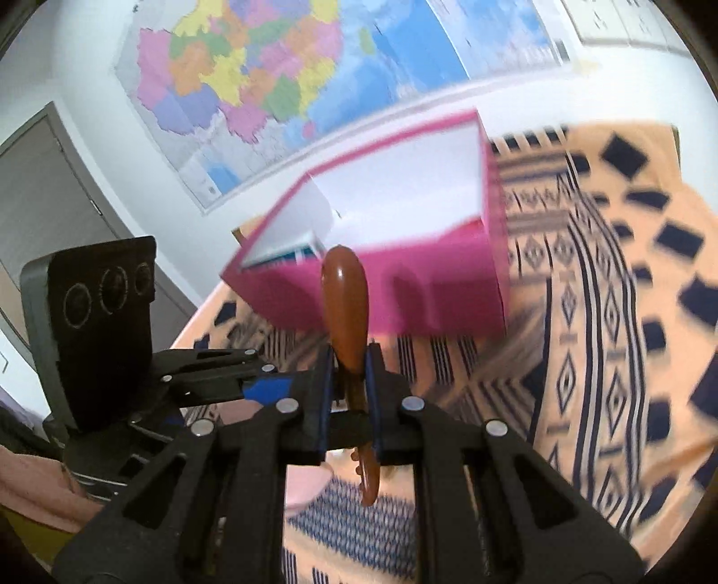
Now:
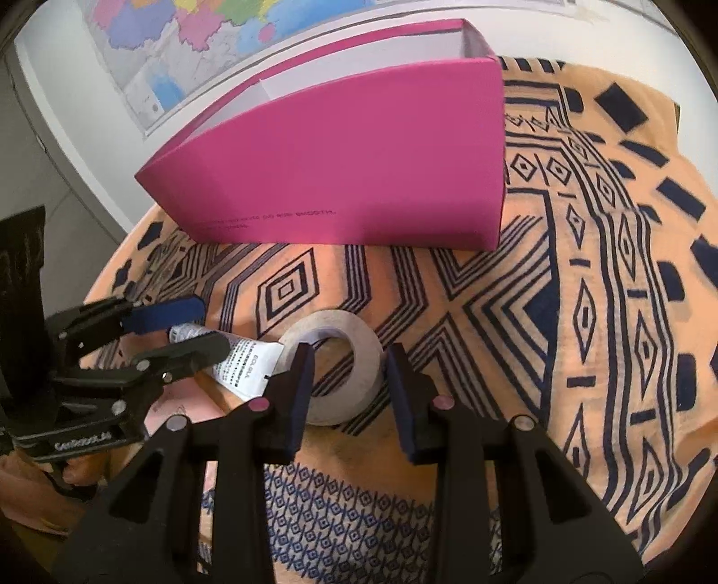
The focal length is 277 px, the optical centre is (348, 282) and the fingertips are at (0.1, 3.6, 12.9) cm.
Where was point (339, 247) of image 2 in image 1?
[392, 339]
